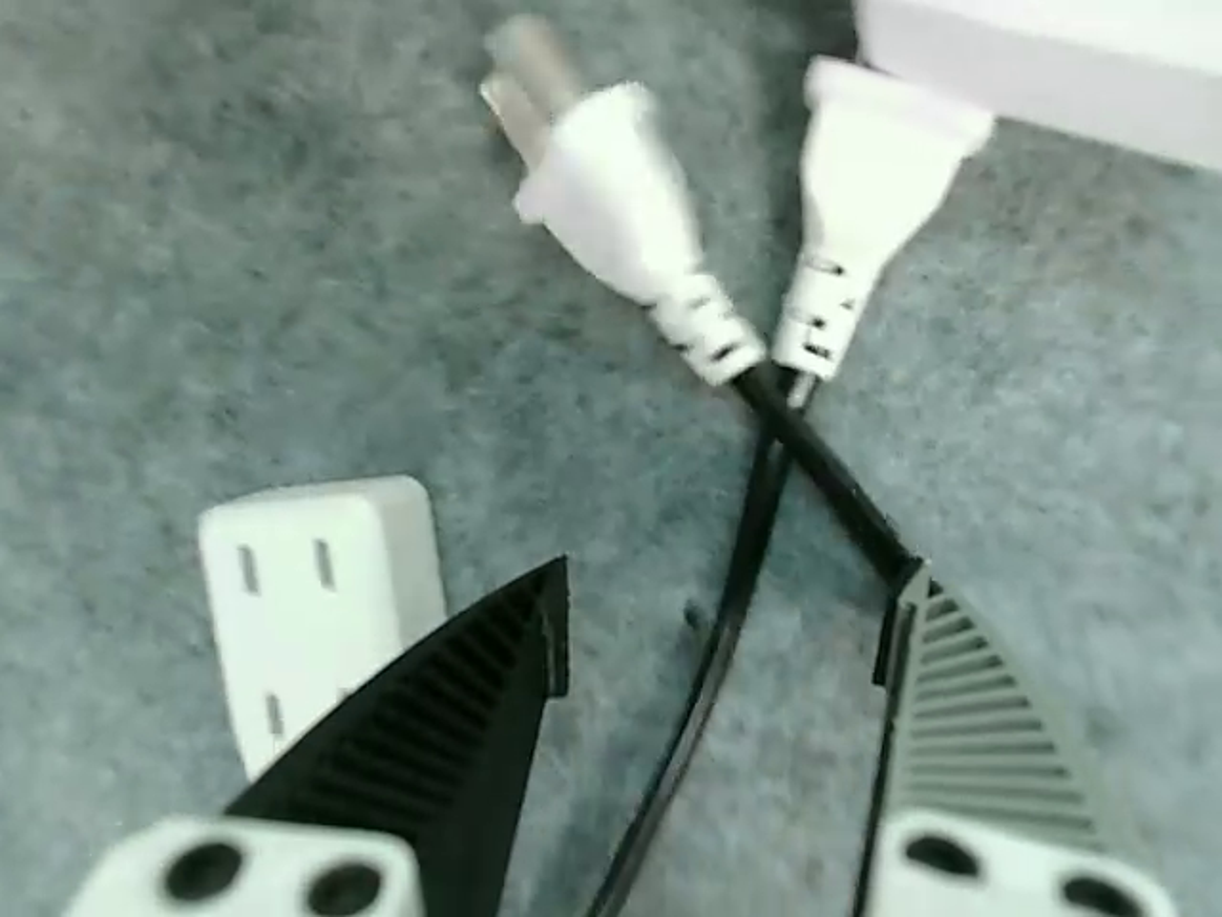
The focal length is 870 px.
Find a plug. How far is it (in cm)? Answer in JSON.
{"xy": [888, 142], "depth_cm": 10.8}
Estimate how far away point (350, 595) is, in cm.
12.5
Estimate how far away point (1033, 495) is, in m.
0.118
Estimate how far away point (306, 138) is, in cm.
13.7
